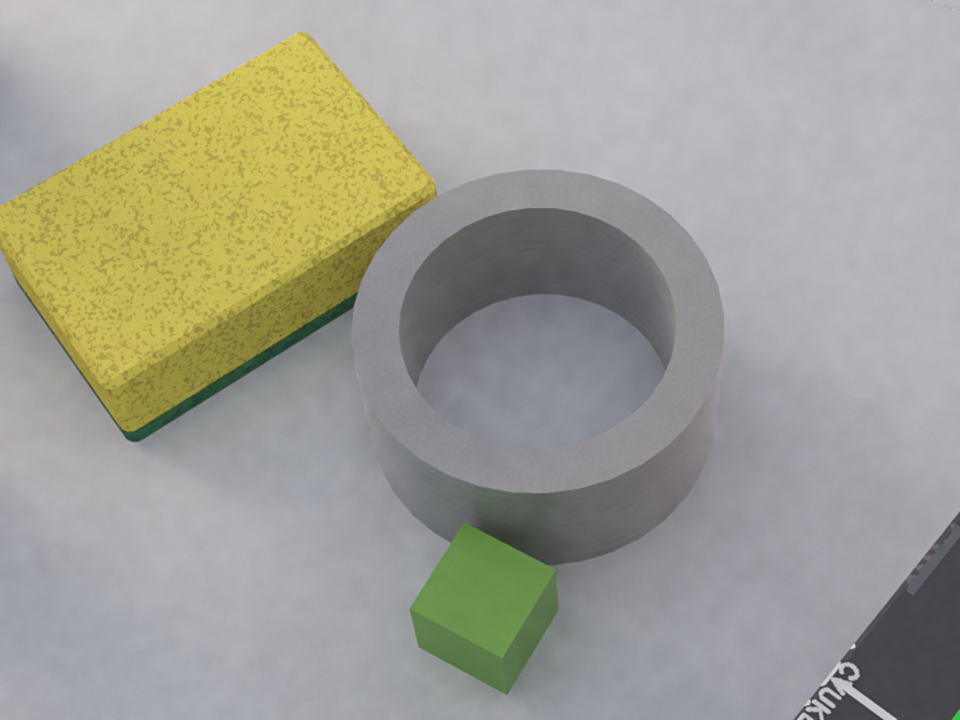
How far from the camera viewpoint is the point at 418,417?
55.0 cm

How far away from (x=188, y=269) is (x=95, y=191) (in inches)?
1.60

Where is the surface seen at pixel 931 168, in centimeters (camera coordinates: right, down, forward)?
(14.0, -5.9, 63.6)

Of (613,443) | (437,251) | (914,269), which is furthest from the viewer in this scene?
(914,269)

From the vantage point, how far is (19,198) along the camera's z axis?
0.61m

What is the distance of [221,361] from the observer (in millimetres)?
599

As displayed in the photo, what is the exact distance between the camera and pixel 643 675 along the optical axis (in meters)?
0.56

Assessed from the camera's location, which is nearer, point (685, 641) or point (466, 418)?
point (685, 641)

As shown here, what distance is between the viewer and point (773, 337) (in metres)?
0.61

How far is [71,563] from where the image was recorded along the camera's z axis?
588mm

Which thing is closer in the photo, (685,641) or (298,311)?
(685,641)

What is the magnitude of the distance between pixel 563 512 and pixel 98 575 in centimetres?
13.8

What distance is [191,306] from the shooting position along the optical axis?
58.5cm

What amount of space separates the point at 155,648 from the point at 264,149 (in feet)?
0.49

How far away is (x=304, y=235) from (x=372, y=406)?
0.07 m

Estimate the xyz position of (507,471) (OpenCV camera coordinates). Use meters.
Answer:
(0.007, 0.029, 0.541)

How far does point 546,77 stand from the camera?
661 mm

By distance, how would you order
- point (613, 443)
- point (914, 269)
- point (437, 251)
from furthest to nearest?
point (914, 269)
point (437, 251)
point (613, 443)

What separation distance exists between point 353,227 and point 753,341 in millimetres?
123

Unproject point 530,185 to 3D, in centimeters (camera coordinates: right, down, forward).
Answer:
(1.4, -5.0, 58.4)

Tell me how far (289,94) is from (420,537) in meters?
0.14

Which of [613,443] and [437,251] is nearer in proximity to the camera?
[613,443]

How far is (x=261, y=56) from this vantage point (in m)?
0.63
